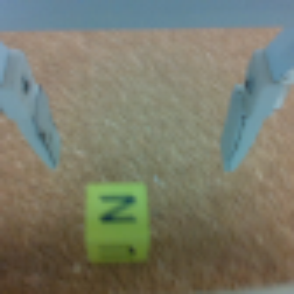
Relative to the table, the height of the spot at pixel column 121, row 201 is 0.03 m.
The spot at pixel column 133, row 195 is 0.03 m above the table.
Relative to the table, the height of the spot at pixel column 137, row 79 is 0.00 m.
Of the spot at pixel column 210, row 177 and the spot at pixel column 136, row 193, the spot at pixel column 210, row 177 is lower.
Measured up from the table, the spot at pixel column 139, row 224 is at 0.03 m.
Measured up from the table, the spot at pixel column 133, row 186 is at 0.03 m.
